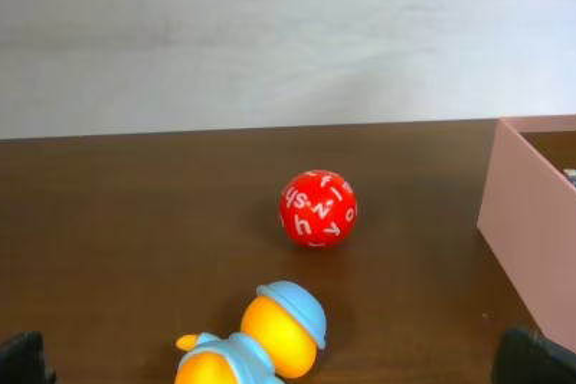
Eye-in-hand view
Question: How wide should I open the fingers to get around the red ball at 318,207? In mm, please. Reply in plain English.
Answer: A grasp on the red ball at 318,207 requires a jaw opening of about 62 mm.

Question: Please report the distance between the lens and the red ball at 318,207. In mm, please. Reply in plain English.
Answer: The picture puts the red ball at 318,207 at a depth of 371 mm.

Question: What's the camera's distance to the blue hat at 290,295? In mm, please. Reply in plain English.
Answer: From the lens, the blue hat at 290,295 is about 289 mm away.

